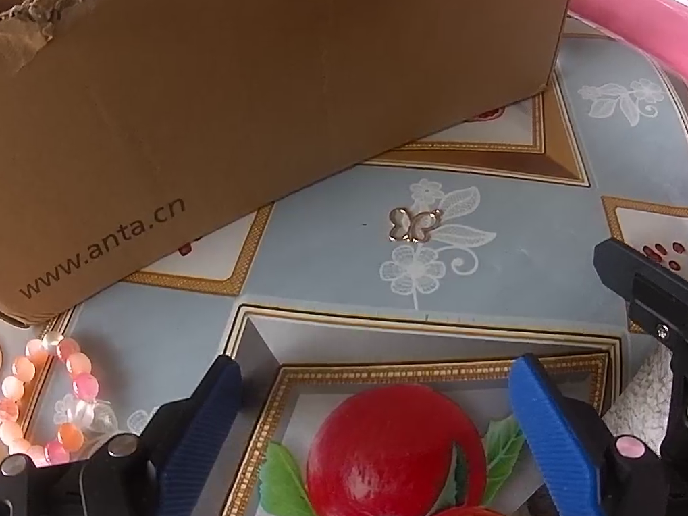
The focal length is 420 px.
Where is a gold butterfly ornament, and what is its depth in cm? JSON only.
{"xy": [415, 223], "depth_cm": 15.6}
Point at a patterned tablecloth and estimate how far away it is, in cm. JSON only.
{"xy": [506, 277], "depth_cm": 14.0}
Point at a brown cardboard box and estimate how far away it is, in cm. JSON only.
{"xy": [233, 72], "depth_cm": 11.3}
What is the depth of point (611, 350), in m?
0.122
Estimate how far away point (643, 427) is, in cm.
10.8
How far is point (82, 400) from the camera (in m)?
0.113
